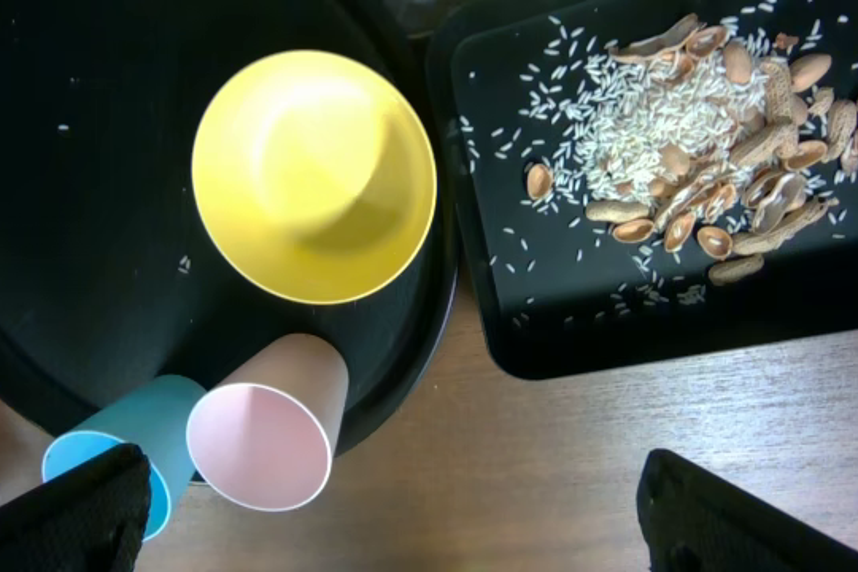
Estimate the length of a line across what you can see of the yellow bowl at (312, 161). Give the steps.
True span ≈ 12.9 cm
Edge pixels: (224, 87), (404, 267)
Span in pixels = √((404 − 224)² + (267 − 87)²) = 255 px
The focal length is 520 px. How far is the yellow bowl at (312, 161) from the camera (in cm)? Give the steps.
Distance from the camera = focal length × true span / span in pixels = 520 × 12.9 / 255 = 26.3 cm
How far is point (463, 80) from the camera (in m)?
0.27
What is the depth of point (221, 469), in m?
0.28
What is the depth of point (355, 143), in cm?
27.8
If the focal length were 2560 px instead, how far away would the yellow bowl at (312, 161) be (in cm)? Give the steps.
Distance from the camera = focal length × true span / span in pixels = 2560 × 12.9 / 255 = 129.5 cm
